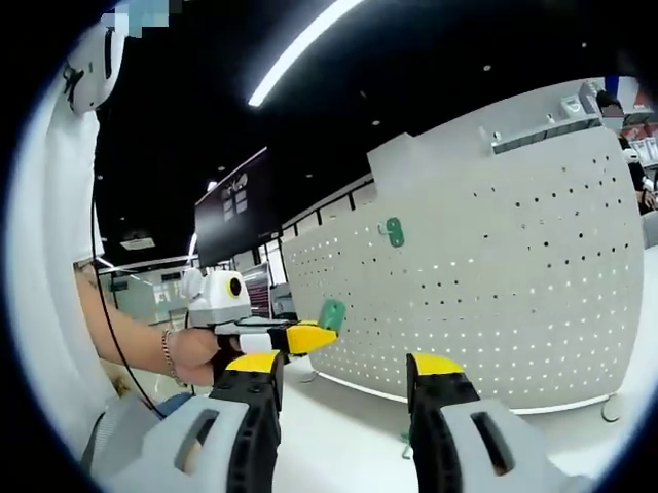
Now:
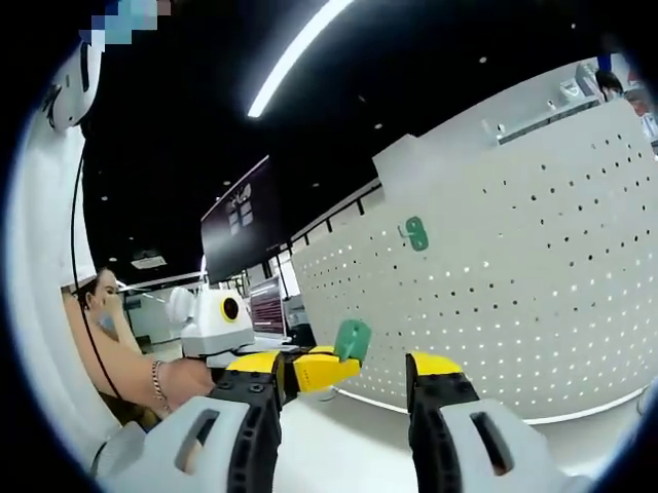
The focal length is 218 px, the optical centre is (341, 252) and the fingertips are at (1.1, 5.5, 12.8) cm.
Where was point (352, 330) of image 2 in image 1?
[331, 307]
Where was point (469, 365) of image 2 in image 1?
[450, 352]
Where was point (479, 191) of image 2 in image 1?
[464, 196]
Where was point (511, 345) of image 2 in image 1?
[489, 336]
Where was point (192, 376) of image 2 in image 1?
[200, 342]
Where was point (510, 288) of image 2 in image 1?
[488, 284]
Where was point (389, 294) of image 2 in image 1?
[369, 284]
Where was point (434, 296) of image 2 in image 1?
[412, 287]
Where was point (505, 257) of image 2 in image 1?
[484, 256]
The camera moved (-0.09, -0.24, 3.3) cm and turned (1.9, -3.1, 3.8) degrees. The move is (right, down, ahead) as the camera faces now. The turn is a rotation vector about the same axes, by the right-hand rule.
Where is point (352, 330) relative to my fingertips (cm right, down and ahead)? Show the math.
Match in image 1: (331, 307)
Lens distortion: too large to triangulate
Estimated depth: about 16.1 cm
Right of the camera: about 0.9 cm
Down from the camera: about 6.0 cm
From the fingertips = (right, down, depth) - fingertips = (0.9, 6.0, 16.1) - (1.1, 5.5, 12.8) = (-0.2, 0.5, 3.3) cm
If I closed now, would that point be between the fingertips? no
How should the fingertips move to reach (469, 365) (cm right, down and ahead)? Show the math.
Match in image 1: (450, 352)
Lens distortion: too large to triangulate
Estimated depth: about 22.8 cm
Right of the camera: about 17.3 cm
Down from the camera: about 15.3 cm
From the fingertips = (right, down, depth) - fingertips = (17.3, 15.3, 22.8) - (1.1, 5.5, 12.8) = (16.2, 9.8, 10.0) cm
If I closed now, would that point be between the fingertips? no
